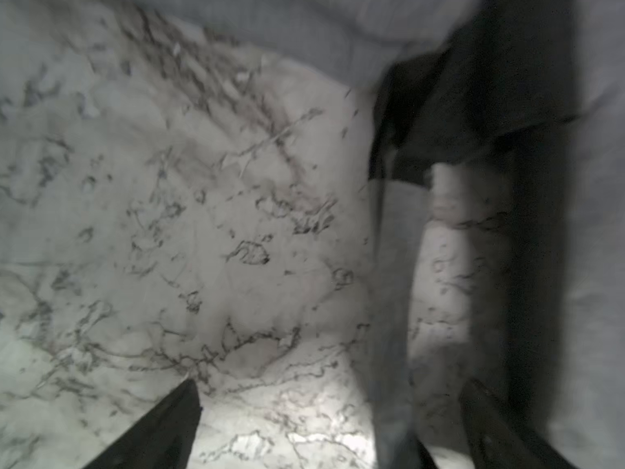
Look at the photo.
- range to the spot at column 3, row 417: 9.9cm.
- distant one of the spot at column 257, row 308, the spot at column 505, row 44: The spot at column 257, row 308.
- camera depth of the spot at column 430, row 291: 12.0cm.
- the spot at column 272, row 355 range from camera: 11.3cm.
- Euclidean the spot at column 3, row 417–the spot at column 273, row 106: 14.1cm.
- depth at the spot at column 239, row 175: 10.7cm.
